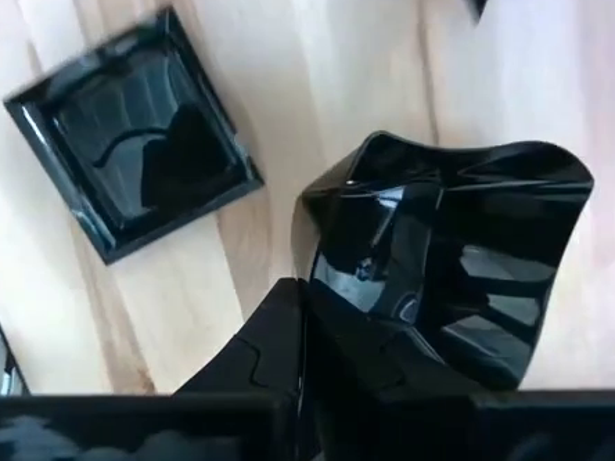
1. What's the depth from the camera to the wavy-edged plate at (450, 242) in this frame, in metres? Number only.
0.123
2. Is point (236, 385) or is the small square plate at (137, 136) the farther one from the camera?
small square plate at (137, 136)
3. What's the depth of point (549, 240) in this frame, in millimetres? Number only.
122
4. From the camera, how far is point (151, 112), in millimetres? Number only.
146
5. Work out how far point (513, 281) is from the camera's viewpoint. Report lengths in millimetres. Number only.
123
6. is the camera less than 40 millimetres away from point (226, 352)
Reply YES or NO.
NO
